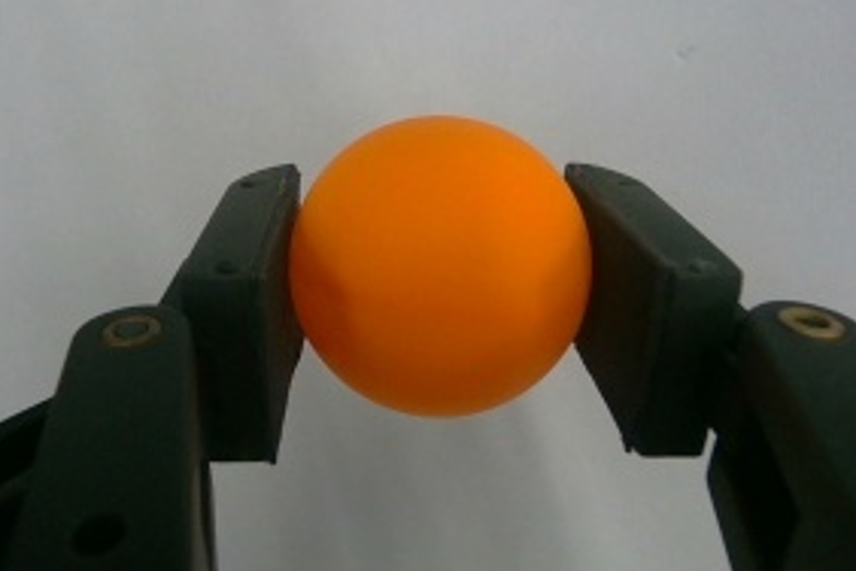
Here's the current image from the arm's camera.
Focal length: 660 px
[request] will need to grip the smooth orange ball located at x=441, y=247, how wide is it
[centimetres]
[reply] 4.3 cm
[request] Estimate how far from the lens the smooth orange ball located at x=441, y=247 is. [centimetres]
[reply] 8.8 cm
